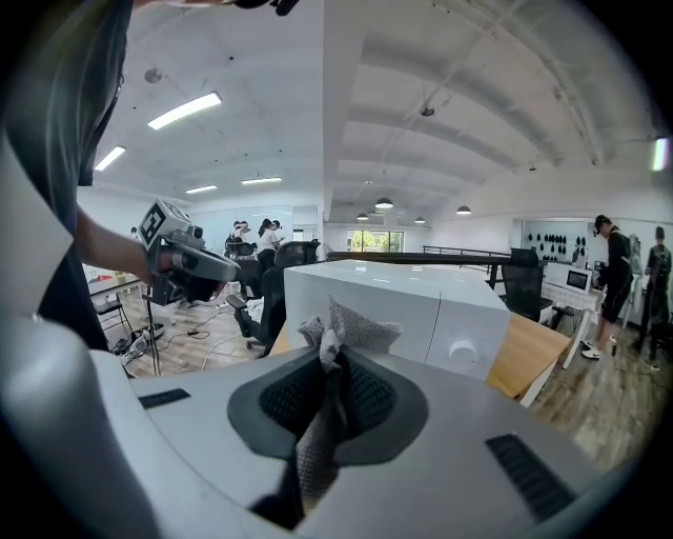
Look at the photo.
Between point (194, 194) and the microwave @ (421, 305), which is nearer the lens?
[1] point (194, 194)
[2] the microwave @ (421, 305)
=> 2
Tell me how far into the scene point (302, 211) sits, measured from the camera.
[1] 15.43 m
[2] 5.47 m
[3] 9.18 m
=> 2
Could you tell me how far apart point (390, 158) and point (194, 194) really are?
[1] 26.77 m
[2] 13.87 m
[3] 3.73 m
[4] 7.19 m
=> 4
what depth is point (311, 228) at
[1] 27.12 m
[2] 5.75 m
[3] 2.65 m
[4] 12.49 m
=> 2
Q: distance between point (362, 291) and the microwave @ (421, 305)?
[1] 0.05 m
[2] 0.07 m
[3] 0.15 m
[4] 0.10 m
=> 4
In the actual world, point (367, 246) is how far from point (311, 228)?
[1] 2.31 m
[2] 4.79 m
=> 1
